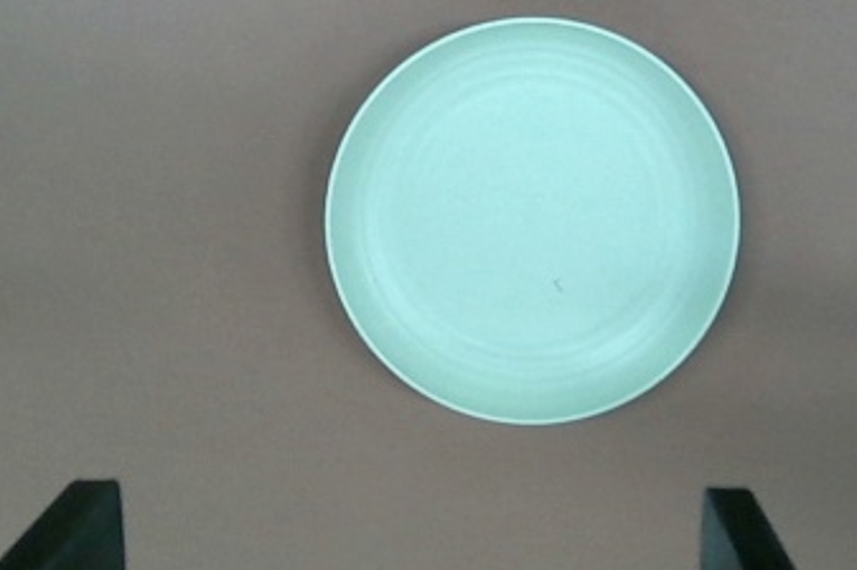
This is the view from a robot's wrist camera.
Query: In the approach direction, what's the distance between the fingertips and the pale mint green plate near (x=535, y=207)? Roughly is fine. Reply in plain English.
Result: 15 in ahead.
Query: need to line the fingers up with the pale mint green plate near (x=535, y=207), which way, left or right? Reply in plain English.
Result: Right, as far as I can tell.
